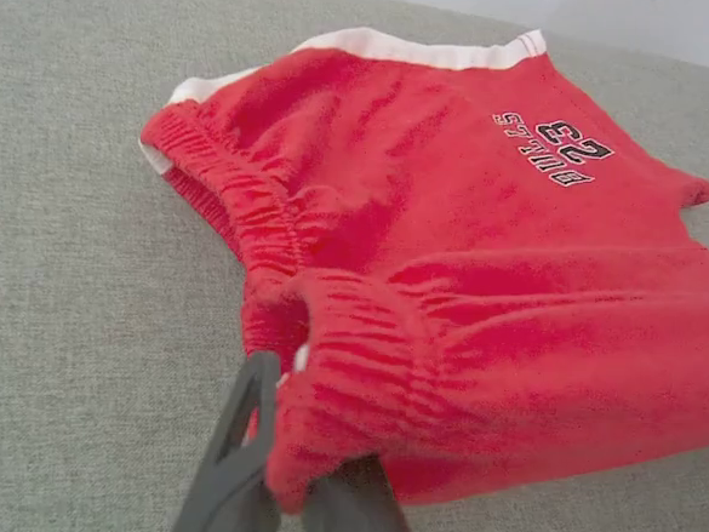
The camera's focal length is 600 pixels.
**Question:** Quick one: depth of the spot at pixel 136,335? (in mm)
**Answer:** 193 millimeters or so.

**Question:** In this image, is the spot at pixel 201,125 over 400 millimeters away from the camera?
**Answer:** no

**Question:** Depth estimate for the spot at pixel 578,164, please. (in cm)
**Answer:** Somewhere near 33.0 centimeters.

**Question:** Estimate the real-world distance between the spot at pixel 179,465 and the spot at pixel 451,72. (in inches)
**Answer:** My estimate is 10.7 inches.

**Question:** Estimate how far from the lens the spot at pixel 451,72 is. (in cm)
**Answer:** The spot at pixel 451,72 sits about 35.8 centimeters away.

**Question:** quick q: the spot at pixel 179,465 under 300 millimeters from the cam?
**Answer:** yes

